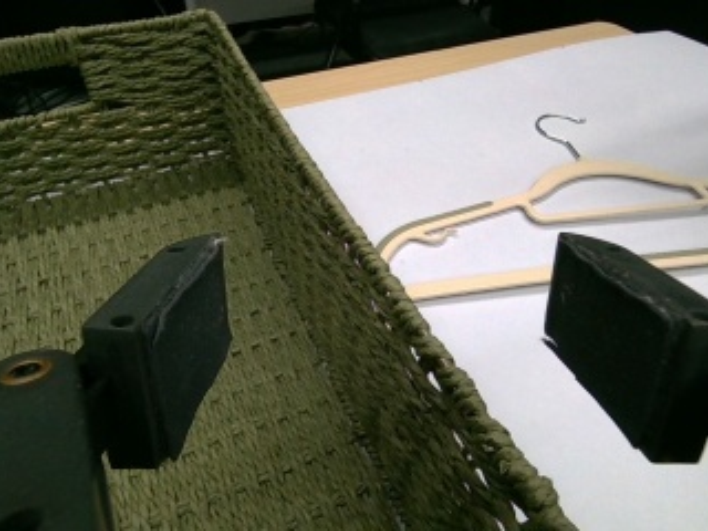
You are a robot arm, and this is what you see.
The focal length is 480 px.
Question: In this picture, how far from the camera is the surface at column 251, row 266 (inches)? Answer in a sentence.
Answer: Along the camera's viewing axis, the surface at column 251, row 266 is 12.5 inches out.

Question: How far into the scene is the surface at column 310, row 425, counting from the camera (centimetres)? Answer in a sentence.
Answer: In camera coordinates, the surface at column 310, row 425 has a depth of 24.2 centimetres.

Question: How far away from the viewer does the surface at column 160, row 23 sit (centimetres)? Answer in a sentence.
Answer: The depth of the surface at column 160, row 23 is 31.0 centimetres.

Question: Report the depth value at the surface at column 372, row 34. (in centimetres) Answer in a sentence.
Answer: The range from the camera to the surface at column 372, row 34 is 105.1 centimetres.

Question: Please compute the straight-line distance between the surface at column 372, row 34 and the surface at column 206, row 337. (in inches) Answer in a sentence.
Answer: distance from the surface at column 372, row 34 to the surface at column 206, row 337 is roughly 43.0 inches

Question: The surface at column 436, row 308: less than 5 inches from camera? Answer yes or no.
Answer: no

